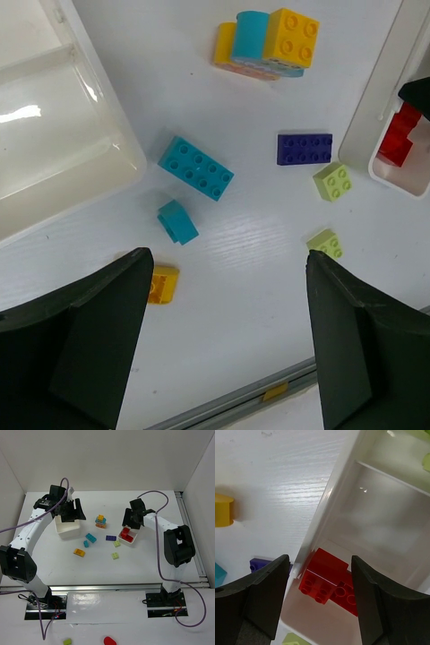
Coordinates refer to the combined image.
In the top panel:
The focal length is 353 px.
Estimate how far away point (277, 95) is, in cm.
35.2
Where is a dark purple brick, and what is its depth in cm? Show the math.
Location: (304, 148)
Opposite edges: (304, 133), (304, 164)
Size in the image = 164 - 133 = 31 px
Real size ≈ 3.1 cm
Depth = focal length * real size / size in the image = 353 * 3.1 / 31 = 35.3 cm
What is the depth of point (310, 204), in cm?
40.6
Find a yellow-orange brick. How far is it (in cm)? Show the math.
Location: (162, 284)
Opposite edges: (160, 304), (167, 265)
Size in the image = sqrt((167 - 160)^2 + (304 - 265)^2) = 40 px
Real size ≈ 3.8 cm
Depth = focal length * real size / size in the image = 353 * 3.8 / 40 = 33.5 cm
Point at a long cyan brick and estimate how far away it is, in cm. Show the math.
Location: (195, 168)
Opposite edges: (166, 149), (225, 187)
Size in the image = sqrt((225 - 166)^2 + (187 - 149)^2) = 70 px
Real size ≈ 6.5 cm
Depth = focal length * real size / size in the image = 353 * 6.5 / 70 = 32.8 cm
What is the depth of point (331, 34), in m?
0.358
